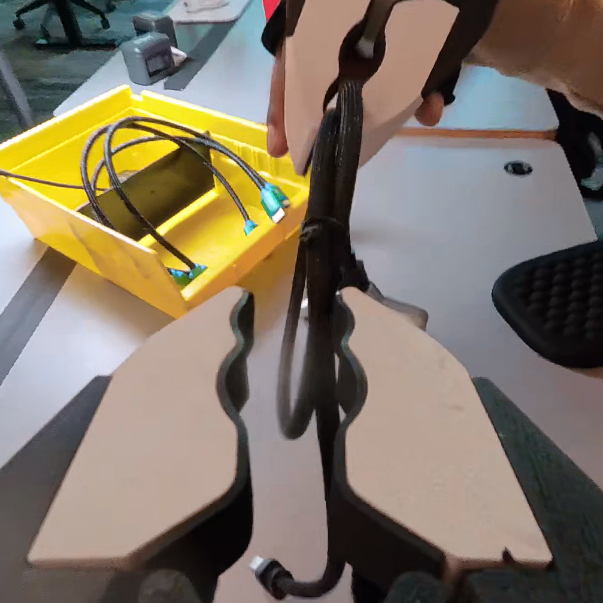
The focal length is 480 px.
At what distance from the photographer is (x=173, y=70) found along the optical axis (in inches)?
34.17

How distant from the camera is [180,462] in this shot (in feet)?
0.244

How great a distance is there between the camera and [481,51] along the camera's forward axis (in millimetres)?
328

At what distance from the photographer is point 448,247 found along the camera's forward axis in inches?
20.91

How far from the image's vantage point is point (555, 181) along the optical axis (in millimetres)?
609

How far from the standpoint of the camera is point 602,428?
0.374 meters
